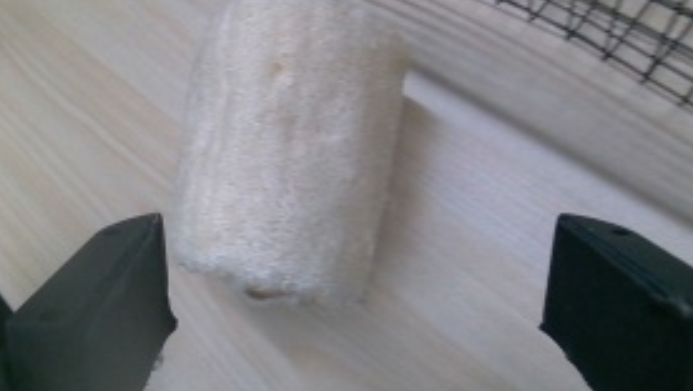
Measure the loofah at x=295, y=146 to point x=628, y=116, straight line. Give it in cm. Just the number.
10.5
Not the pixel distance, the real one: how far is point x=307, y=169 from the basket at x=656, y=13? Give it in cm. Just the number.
12.3
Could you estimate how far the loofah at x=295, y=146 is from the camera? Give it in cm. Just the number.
14.1
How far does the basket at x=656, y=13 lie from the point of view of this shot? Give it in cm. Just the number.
17.8
